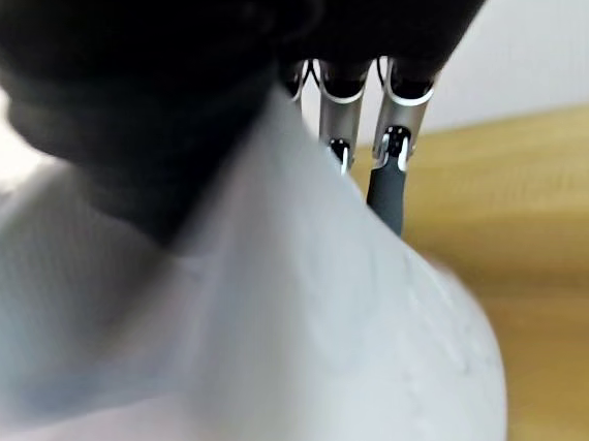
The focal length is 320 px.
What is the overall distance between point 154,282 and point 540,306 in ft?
0.52

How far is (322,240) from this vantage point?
6.4 cm

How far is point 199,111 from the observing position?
0.04 m

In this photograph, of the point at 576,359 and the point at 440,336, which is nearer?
the point at 440,336

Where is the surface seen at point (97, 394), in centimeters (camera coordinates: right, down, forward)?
(-3.2, 2.9, 5.0)

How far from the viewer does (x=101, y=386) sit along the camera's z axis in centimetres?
5.0

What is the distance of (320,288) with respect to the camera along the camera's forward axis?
0.204ft

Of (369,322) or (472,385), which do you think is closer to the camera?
(369,322)

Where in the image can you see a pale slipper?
(296, 361)

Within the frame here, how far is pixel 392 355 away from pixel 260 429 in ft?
0.12

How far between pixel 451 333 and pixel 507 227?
0.09 metres

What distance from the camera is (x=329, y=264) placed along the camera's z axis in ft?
0.21

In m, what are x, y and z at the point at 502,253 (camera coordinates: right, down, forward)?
(0.100, 0.016, 0.164)

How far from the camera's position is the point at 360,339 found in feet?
0.22

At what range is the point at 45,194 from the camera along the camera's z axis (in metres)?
0.05

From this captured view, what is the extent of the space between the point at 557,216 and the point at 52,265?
7.44 inches

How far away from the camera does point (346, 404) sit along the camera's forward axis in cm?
6.1

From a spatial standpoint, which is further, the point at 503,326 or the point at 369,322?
the point at 503,326
